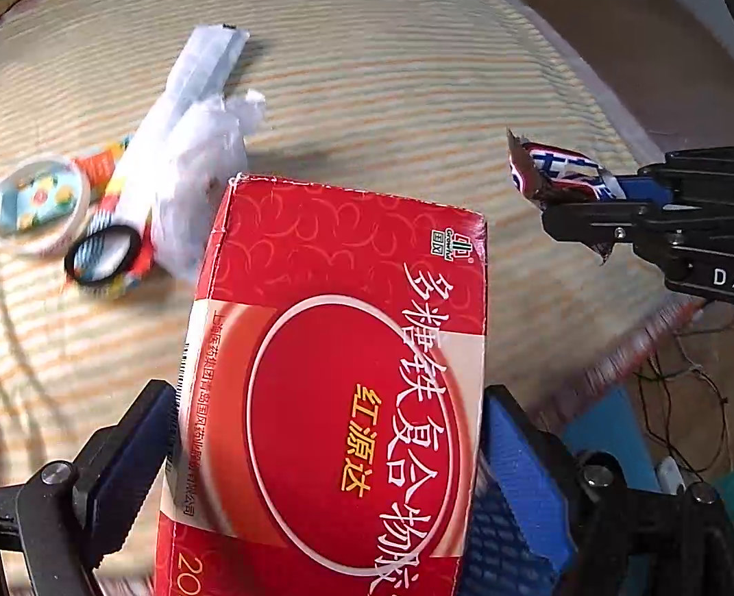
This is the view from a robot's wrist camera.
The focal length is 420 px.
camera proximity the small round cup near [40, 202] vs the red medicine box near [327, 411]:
the red medicine box
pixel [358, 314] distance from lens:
107 mm
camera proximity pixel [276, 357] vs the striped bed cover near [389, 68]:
pixel [276, 357]
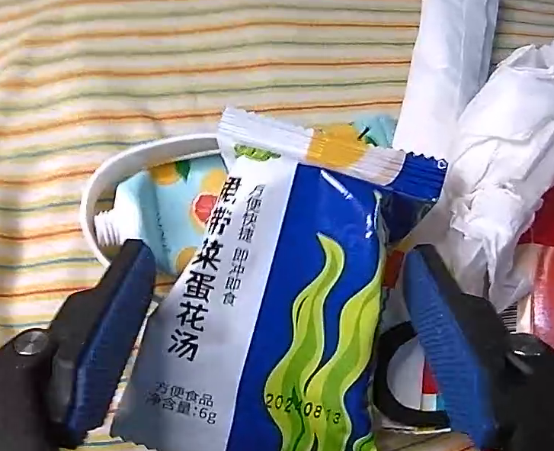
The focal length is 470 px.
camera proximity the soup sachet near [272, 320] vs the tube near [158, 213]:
the soup sachet
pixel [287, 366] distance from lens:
105 mm
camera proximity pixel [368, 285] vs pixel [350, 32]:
pixel [368, 285]
